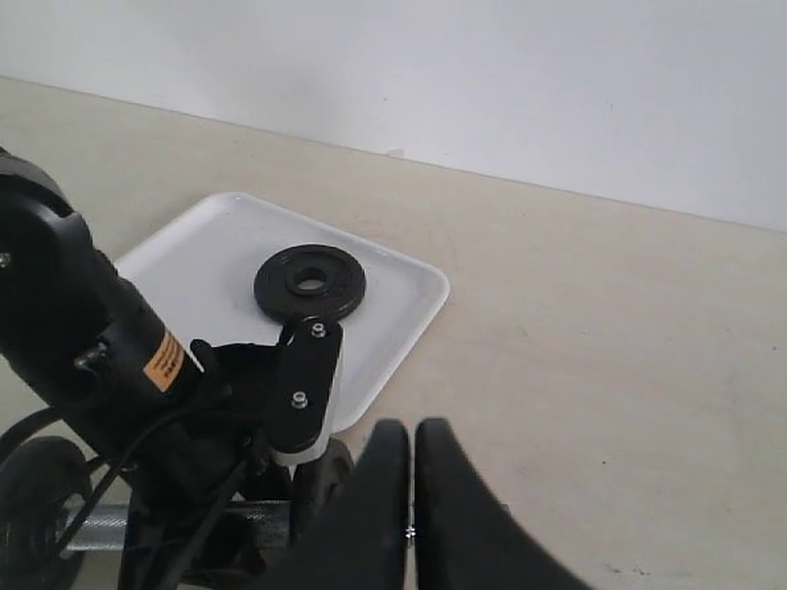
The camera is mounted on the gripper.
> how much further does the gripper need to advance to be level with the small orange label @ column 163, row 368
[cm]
14.5 cm.
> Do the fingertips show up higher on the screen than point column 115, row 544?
Yes.
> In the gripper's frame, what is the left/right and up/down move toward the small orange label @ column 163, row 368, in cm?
Left by 10.6 cm, down by 5.7 cm.
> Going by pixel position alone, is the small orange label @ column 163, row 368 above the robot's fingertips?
Yes.
